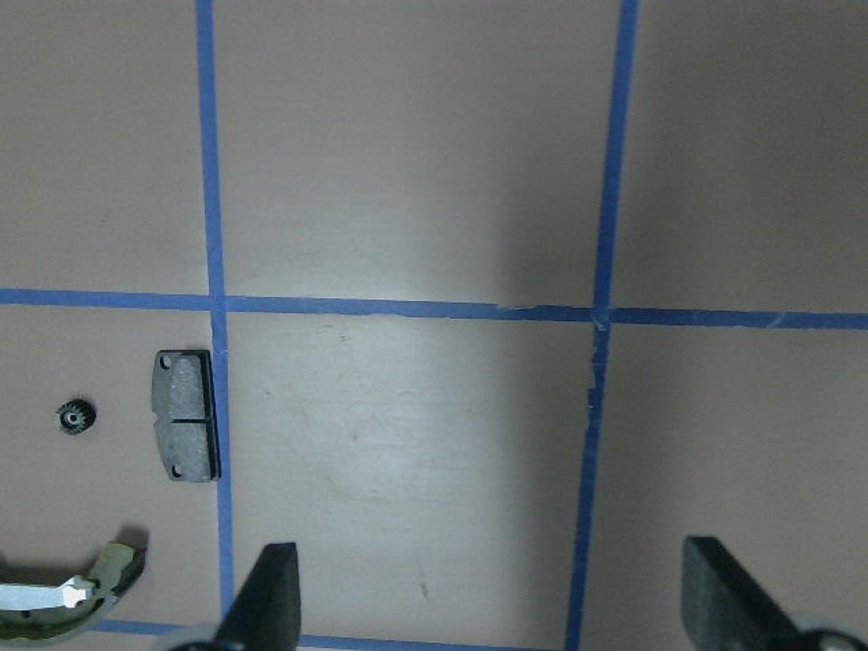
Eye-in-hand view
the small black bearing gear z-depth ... 41.0 centimeters
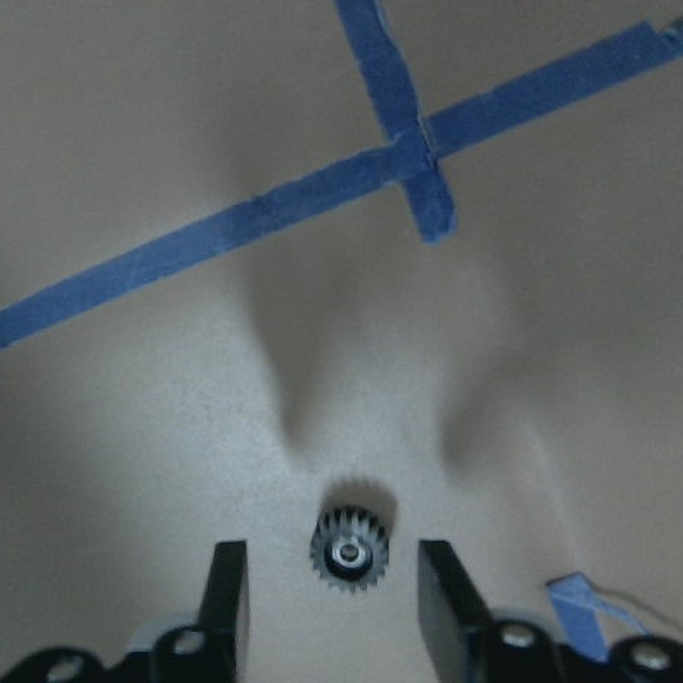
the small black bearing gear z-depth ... 18.9 centimeters
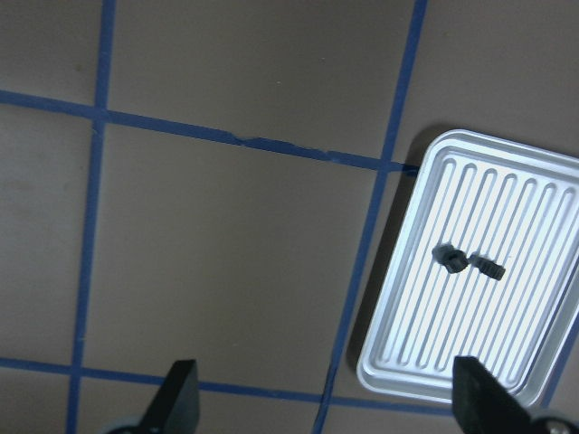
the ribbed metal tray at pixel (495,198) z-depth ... 38.1 centimeters
